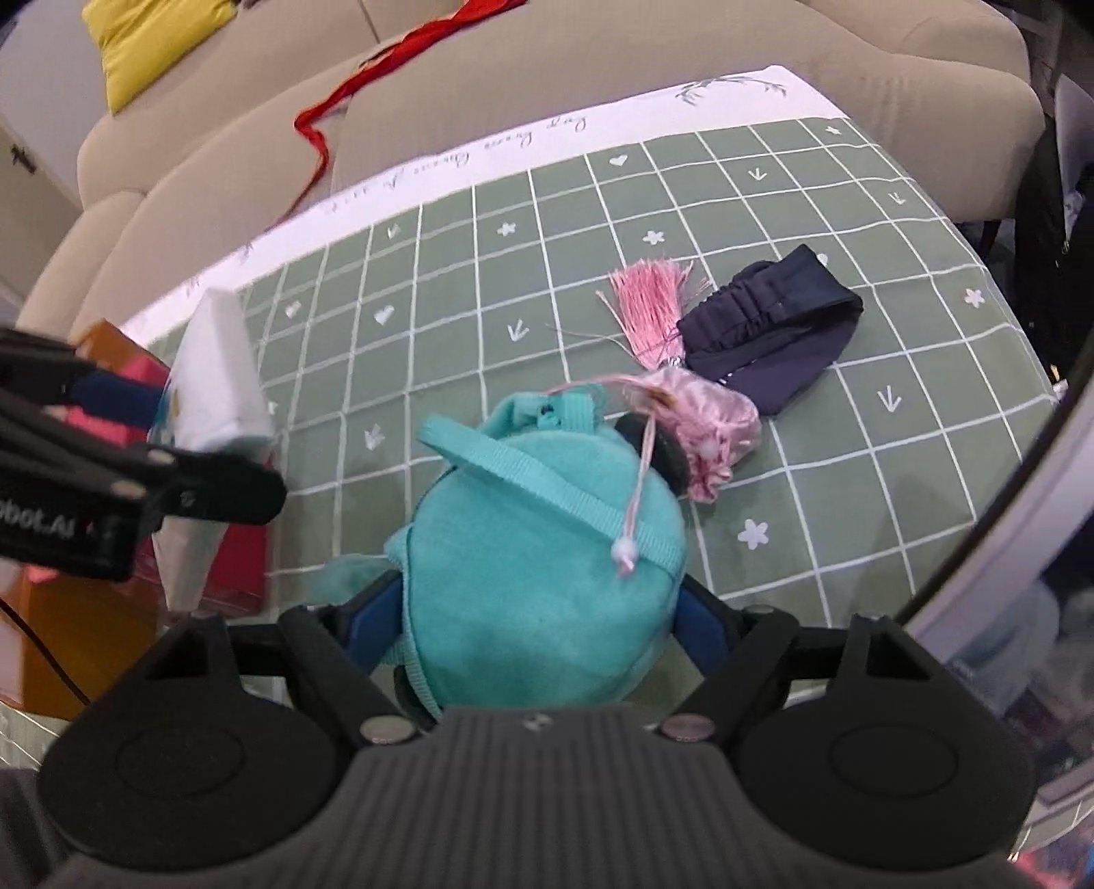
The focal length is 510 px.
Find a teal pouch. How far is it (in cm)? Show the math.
Position in the image: (539, 574)
Edges: (392, 563), (685, 537)
Span in the image = √((685 − 392)² + (563 − 537)²) = 294 px
Physical span ≈ 8.3 cm
Distance = focal length × physical span ÷ span in the image = 510 × 8.3 ÷ 294 = 14.4 cm
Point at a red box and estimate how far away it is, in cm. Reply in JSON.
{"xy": [236, 554], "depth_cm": 25.1}
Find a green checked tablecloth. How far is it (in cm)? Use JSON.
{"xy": [854, 493], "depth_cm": 20.1}
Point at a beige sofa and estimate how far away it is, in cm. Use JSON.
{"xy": [615, 69], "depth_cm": 41.9}
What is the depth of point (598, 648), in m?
0.129
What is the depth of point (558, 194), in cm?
33.7
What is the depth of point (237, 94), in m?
0.772
